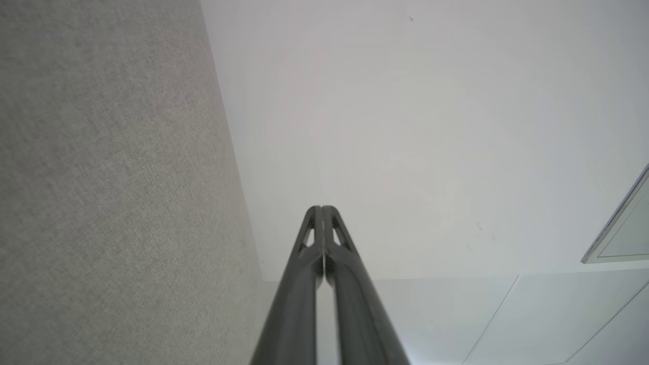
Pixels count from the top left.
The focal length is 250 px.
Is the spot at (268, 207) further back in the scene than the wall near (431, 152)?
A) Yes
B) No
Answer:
A) Yes
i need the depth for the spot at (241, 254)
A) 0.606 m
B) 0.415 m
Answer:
B) 0.415 m
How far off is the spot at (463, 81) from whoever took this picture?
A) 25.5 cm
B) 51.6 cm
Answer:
B) 51.6 cm
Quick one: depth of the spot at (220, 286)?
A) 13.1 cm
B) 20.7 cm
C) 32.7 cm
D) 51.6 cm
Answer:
C) 32.7 cm
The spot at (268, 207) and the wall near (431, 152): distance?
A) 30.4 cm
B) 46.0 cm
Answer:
B) 46.0 cm
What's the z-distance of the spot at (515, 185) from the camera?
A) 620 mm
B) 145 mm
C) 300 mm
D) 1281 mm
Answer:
A) 620 mm
